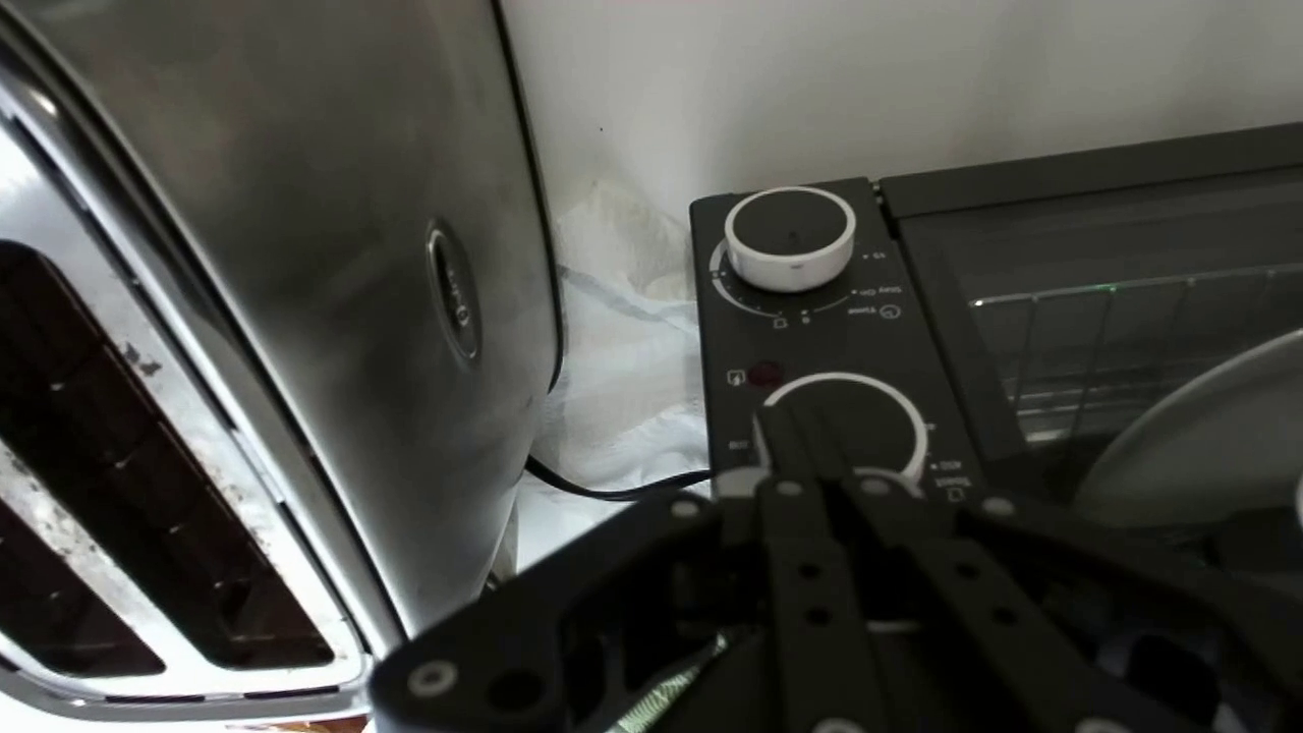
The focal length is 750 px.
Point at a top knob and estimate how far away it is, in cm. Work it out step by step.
Position in the image: (789, 225)
Edges: (726, 239), (853, 239)
Apparent size = 853 - 726 = 127 px
Real size ~ 3.9 cm
Depth = focal length * real size / apparent size = 750 * 3.9 / 127 = 23.0 cm
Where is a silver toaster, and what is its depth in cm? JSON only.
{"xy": [282, 317], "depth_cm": 14.3}
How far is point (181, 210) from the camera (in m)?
0.124
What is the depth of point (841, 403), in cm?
18.9
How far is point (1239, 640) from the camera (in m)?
0.093
